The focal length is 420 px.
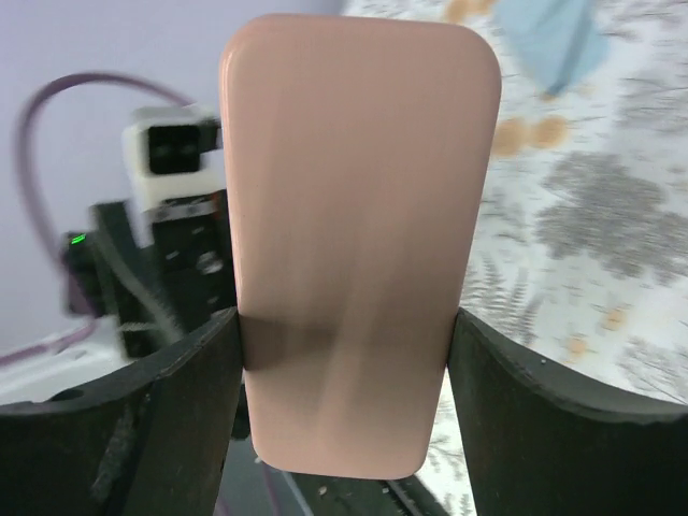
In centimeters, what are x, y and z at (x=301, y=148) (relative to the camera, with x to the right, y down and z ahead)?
(-1.2, -2.9, 10.6)

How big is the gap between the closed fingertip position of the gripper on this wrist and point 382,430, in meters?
0.044

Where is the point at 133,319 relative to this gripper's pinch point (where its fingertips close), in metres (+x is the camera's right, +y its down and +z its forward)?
(-0.131, 0.016, 0.110)

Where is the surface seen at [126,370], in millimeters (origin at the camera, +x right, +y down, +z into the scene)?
(-47, 23, 89)

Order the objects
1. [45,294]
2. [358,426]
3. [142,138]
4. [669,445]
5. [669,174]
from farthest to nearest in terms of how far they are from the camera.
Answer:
[45,294] → [669,174] → [142,138] → [358,426] → [669,445]

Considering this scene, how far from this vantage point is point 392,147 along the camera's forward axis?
106 mm

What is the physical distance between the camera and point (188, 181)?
0.948 ft

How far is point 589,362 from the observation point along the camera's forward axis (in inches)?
12.39

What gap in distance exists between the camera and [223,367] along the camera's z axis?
0.386 feet

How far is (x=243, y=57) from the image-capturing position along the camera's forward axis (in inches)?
3.84

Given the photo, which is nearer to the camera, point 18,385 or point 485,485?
point 485,485

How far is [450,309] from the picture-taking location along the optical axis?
0.415 feet

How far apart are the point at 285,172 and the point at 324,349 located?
0.190 feet

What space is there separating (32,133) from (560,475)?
0.721m

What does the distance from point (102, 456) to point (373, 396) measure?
0.095 m

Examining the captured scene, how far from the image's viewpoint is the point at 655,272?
291 millimetres

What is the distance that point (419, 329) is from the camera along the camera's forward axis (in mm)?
130

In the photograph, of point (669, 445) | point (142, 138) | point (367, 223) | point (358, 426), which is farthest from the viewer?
point (142, 138)

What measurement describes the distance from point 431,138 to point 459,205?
2.0 centimetres

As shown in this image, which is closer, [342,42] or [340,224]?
[342,42]

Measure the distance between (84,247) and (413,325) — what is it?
0.280 m

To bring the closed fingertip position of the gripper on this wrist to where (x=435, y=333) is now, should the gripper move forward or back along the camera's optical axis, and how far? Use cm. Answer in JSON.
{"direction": "back", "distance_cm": 1.9}

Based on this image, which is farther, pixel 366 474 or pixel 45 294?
pixel 45 294

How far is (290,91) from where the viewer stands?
10.0 cm

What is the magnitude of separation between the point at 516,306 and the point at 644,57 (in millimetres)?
215

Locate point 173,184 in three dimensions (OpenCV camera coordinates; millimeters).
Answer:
(-118, -53, 284)

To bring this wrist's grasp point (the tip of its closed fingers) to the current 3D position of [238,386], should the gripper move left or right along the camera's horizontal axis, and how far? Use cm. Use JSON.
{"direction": "left", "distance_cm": 3.3}
